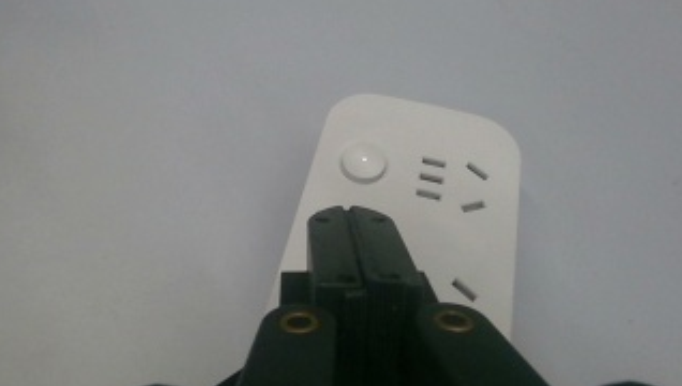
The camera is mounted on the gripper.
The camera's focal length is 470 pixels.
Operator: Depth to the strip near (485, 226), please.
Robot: I'd estimate 5.9 inches.
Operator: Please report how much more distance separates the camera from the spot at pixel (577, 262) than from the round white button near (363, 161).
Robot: I'd say 1.0 inches.
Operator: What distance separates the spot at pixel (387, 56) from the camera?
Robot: The camera is 9.1 inches from the spot at pixel (387, 56).
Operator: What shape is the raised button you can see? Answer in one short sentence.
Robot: The button is round.
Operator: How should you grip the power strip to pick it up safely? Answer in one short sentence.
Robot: Grip it firmly by the outer edges of its casing and keep your fingers out of the sockets.
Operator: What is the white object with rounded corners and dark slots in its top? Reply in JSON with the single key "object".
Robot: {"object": "power strip"}
